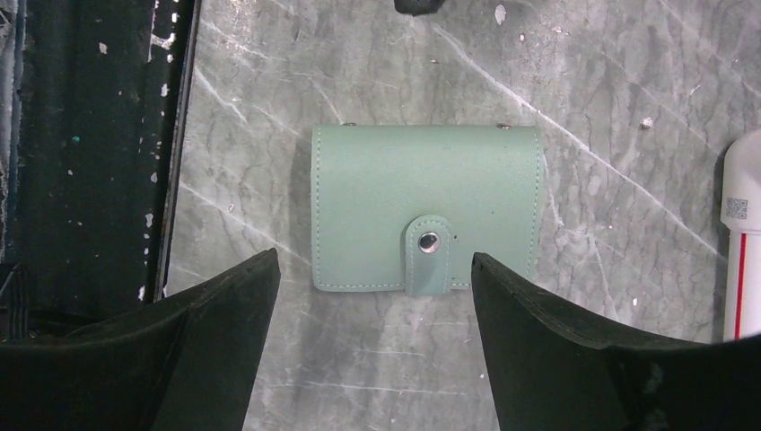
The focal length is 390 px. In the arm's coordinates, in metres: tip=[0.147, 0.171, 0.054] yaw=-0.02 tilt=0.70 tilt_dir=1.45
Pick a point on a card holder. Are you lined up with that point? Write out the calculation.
Card holder: at (426, 190)
Where the gripper would land, going straight down: (370, 245)
Offset right in the image ~ 0.026 m
Offset up in the image ~ 0.025 m
Image right, in the arm's axes = (cos(yaw), sin(yaw)) = (cos(-0.02), sin(-0.02)) = (1.000, -0.020)
Image up, in the arm's axes = (-sin(yaw), cos(yaw)) = (0.020, 1.000)
Move = offset right * image right + offset up * image up = 0.026 * (1.000, -0.020) + 0.025 * (0.020, 1.000) = (0.026, 0.024) m
New position = tip + move = (0.147, 0.171) + (0.026, 0.024) = (0.173, 0.195) m
Distance to move = sqrt(0.026**2 + 0.024**2) = 0.035 m
Lined up (within 0.02 m)? 0.035 >= 0.02, so no
